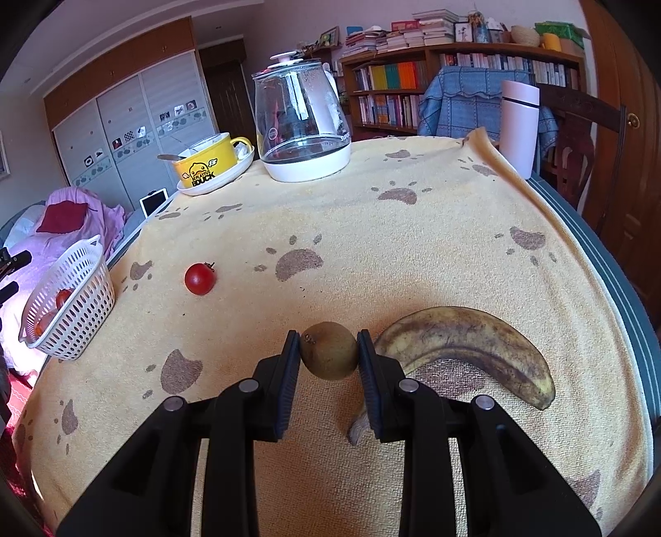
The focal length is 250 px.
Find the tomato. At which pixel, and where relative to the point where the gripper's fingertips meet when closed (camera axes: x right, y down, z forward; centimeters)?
[200, 279], offset (-11.7, -3.0, 8.0)

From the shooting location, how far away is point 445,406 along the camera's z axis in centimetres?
6.9

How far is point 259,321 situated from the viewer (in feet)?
0.62

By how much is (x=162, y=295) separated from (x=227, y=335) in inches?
4.54

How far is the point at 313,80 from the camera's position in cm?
28.8

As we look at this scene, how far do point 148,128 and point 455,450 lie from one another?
3.91m

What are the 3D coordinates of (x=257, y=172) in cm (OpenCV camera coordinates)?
(-13.2, -18.7, 43.9)

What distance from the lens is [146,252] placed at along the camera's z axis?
307mm

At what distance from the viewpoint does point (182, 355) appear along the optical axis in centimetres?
17.3

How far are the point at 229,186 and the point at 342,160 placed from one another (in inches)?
8.22

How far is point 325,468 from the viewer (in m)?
0.10

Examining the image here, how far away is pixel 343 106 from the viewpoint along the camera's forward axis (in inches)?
67.35

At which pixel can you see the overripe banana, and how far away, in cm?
[467, 351], 12.1 cm

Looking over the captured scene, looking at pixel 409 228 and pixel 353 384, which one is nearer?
pixel 353 384

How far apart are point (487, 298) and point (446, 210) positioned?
0.396 feet

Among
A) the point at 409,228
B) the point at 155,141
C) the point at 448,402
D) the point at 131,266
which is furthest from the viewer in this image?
the point at 155,141

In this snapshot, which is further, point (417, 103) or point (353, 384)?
point (417, 103)

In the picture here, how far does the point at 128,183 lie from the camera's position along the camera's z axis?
254.8 cm

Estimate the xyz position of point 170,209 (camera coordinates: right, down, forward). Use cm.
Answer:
(-31.1, -12.4, 42.0)
